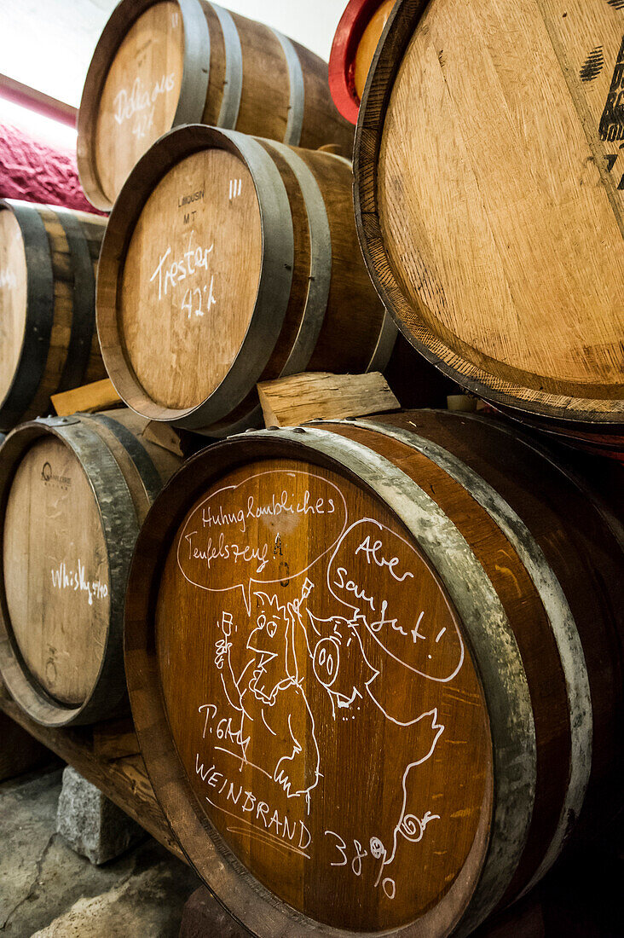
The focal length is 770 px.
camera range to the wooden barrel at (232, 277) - 115.6cm
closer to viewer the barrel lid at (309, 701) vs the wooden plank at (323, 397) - The barrel lid
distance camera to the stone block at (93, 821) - 155.3cm
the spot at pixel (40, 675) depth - 151.9cm
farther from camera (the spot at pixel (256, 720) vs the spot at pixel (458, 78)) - The spot at pixel (256, 720)
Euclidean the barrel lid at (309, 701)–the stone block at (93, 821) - 89.7cm
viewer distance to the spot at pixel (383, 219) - 86.7cm
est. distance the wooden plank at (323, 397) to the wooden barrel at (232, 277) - 24.3cm
